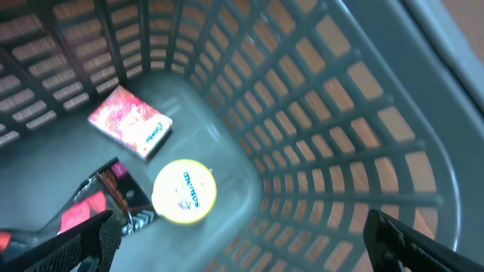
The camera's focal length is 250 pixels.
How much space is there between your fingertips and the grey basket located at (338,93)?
The gap is 123 mm.
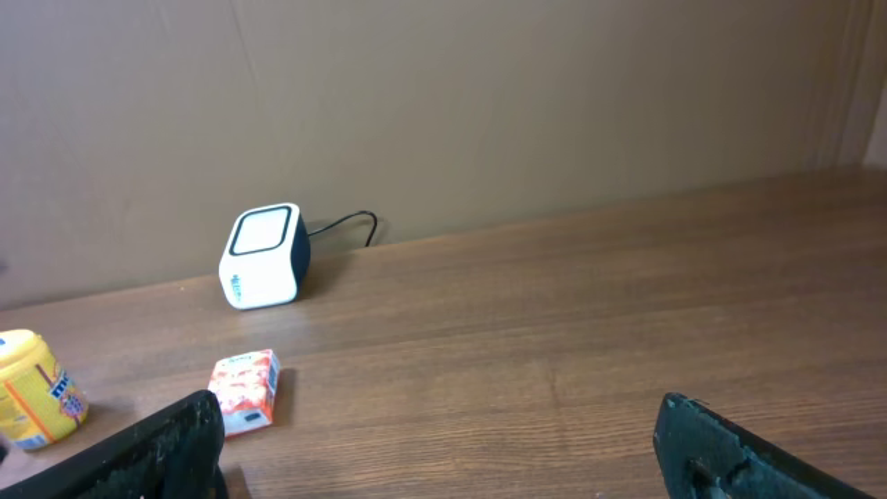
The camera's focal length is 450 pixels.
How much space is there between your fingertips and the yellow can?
The gap is 450 mm.
